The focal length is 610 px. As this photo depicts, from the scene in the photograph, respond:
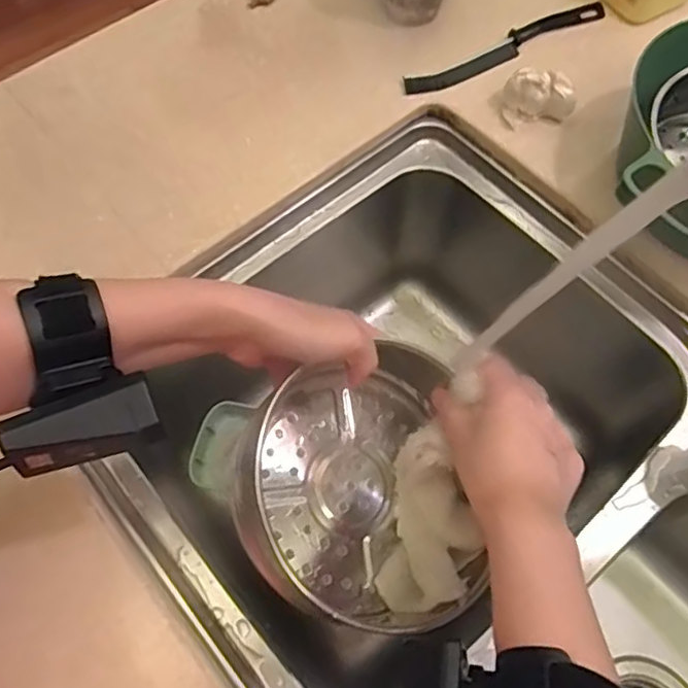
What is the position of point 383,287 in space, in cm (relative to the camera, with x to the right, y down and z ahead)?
(4.6, -6.5, 70.2)

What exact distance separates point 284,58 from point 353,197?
6.24 inches

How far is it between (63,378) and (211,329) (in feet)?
0.256

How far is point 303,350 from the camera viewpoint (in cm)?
35.2

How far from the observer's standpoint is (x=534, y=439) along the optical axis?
0.347m

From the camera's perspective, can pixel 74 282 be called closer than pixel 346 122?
Yes

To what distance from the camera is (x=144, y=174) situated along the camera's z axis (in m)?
0.519

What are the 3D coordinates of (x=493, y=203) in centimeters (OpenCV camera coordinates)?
(13.7, -12.9, 55.4)

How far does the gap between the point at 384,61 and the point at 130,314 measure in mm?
397

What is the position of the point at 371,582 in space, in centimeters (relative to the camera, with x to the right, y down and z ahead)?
(1.8, 15.4, 39.5)

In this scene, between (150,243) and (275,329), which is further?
(150,243)

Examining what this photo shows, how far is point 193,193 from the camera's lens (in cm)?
50.8

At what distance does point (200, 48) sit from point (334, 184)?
19.4cm

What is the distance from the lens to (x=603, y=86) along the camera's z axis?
57.1 cm

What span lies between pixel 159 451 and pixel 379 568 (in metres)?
0.257

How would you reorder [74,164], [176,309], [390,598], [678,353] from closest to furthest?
[176,309] < [390,598] < [678,353] < [74,164]

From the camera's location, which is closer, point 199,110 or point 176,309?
point 176,309

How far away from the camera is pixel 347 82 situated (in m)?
0.570

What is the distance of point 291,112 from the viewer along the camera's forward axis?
549 millimetres

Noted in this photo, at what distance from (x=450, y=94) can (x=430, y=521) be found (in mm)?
391

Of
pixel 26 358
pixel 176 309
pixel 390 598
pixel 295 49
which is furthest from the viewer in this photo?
pixel 295 49

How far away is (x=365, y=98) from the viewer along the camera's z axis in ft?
1.837

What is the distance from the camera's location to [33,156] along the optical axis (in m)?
0.542
